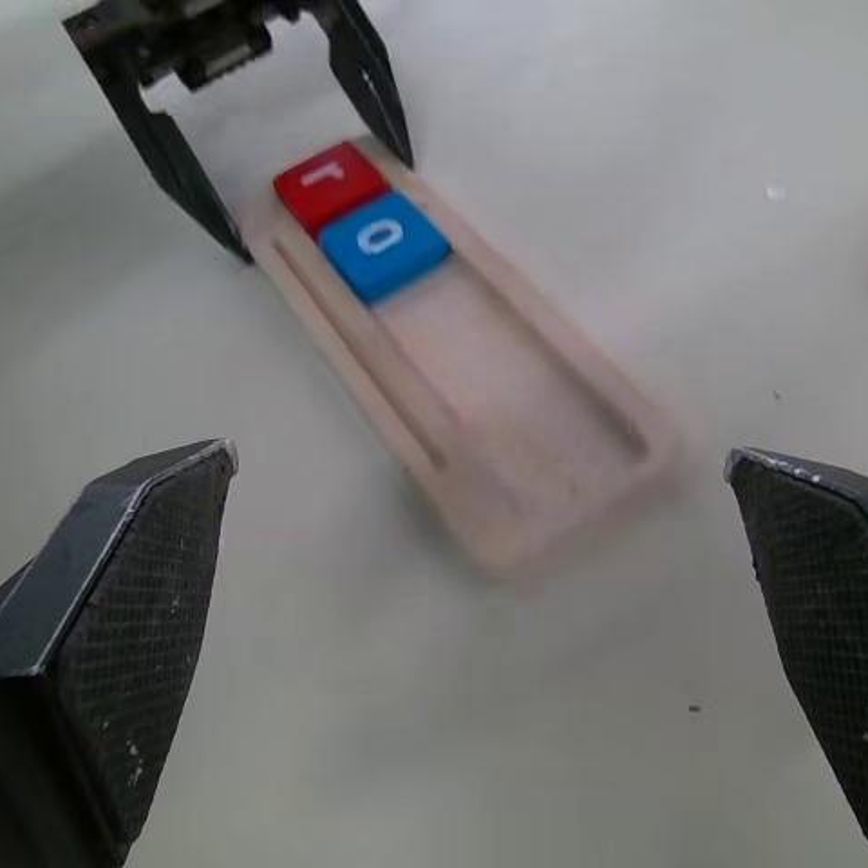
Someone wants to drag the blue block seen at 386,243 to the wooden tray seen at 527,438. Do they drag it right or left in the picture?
right
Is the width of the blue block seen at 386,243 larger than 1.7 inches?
no
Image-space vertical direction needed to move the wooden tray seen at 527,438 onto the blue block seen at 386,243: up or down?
up
